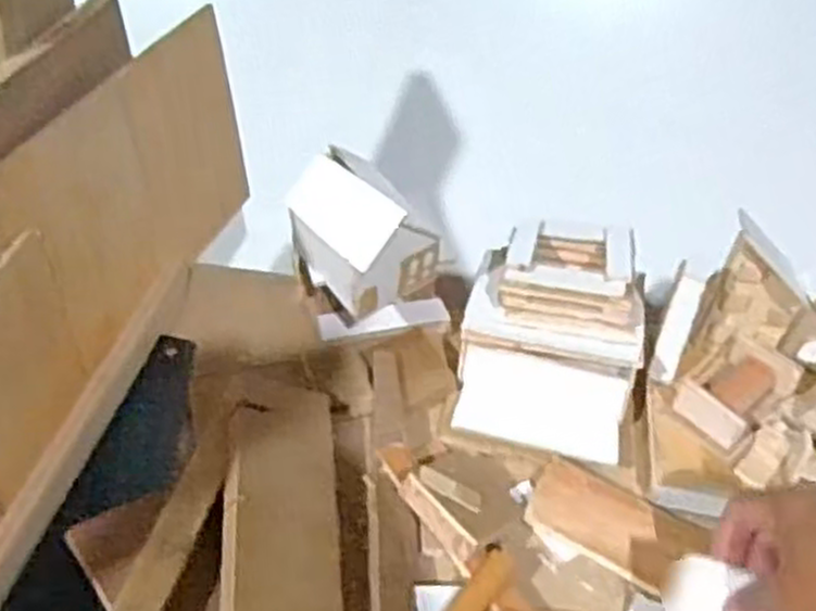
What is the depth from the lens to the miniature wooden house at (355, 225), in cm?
63.0
